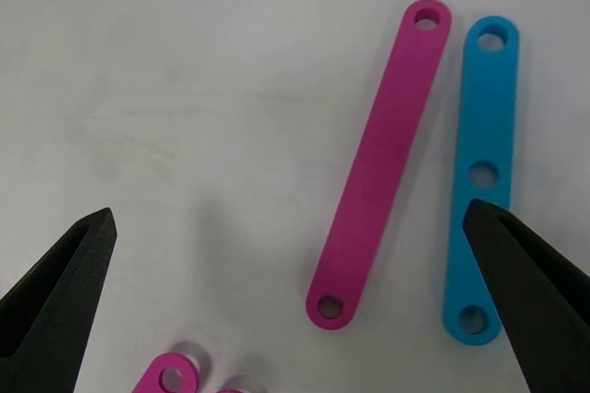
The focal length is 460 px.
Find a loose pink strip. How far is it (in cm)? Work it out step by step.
Location: (380, 161)
Opposite edges: (355, 156), (402, 172)
Span in pixels = sqrt((402 - 355)**2 + (172 - 156)**2) = 50 px
Real span ~ 1.8 cm
Distance from the camera = focal length * real span / span in pixels = 460 * 1.8 / 50 = 16.6 cm
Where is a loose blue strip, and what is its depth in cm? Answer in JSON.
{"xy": [481, 175], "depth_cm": 15.9}
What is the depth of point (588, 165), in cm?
15.9
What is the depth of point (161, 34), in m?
0.198
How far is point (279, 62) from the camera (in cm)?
18.6
